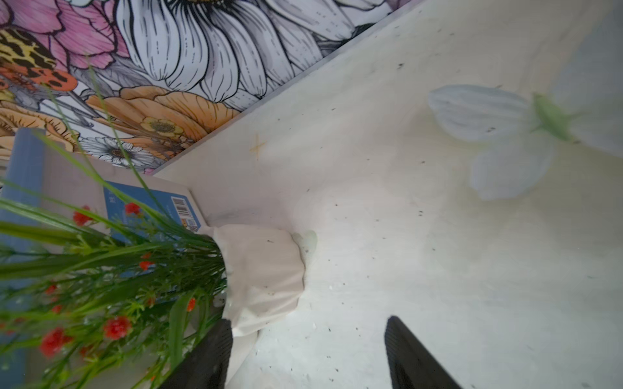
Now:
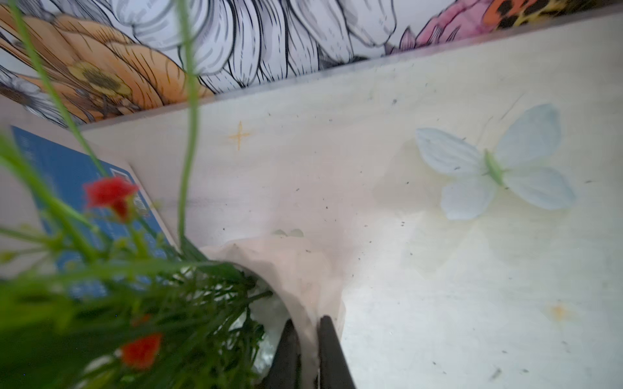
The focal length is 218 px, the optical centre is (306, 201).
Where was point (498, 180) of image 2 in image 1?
[560, 133]
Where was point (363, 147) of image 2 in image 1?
[369, 130]
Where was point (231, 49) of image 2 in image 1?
[237, 68]
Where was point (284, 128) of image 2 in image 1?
[292, 130]
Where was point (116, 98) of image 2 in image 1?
[176, 137]
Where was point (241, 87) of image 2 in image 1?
[259, 98]
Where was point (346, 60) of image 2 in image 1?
[348, 36]
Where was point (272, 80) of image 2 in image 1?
[282, 83]
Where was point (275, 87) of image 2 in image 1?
[283, 90]
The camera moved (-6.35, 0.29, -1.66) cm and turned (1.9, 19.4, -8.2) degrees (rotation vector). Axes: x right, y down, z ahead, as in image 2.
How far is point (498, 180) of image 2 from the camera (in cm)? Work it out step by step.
Match in image 1: (560, 133)
Lens distortion: small
With the camera's turn undone = (560, 133) rotated by (-1.9, -19.4, 8.2) degrees = (435, 180)
Shift in x = 435 - 498 = -63 px
Pixels from centre = 435 - 306 = 129 px
Depth = (focal length * move right - pixels from centre * move ahead) / shift = (218 * (-6.35) - 129 * (-1.66)) / (-63) = (-1384.3 - (-214.14)) / (-63) = -1170.16 / (-63) = 18.6 cm
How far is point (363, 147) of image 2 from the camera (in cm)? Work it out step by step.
Match in image 1: (369, 130)
Lens distortion: small
With the camera's turn undone = (369, 130) rotated by (-1.9, -19.4, 8.2) degrees = (302, 145)
Shift in x = 302 - 363 = -61 px
Pixels from centre = 302 - 306 = -4 px
Depth = (focal length * move right - pixels from centre * move ahead) / shift = (218 * (-6.35) - (-4) * (-1.66)) / (-61) = (-1384.3 - 6.64) / (-61) = -1390.94 / (-61) = 22.8 cm
